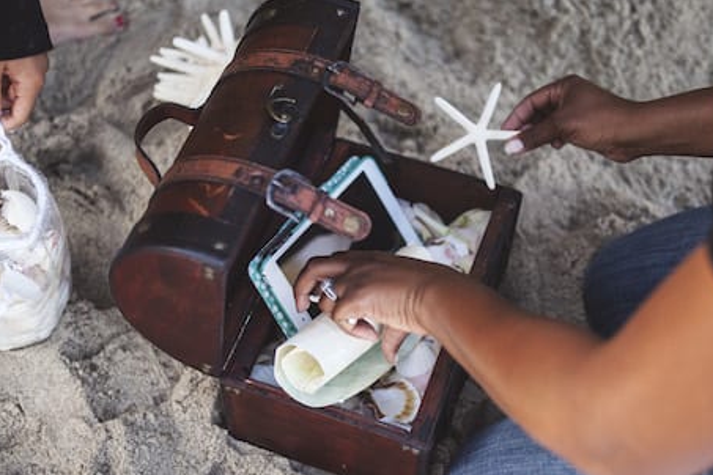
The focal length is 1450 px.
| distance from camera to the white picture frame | 1.4 metres |
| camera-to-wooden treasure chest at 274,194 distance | 1.3 metres |
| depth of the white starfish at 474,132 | 1.4 metres |
